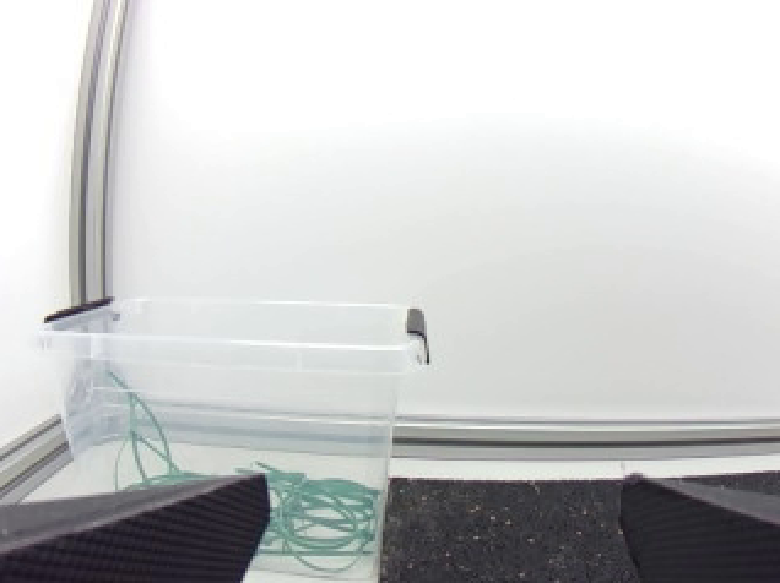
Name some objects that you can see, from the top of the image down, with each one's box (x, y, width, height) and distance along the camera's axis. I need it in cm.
clear plastic bin: [42, 299, 385, 279]; 32.6 cm
green cable: [108, 372, 272, 201]; 35.9 cm

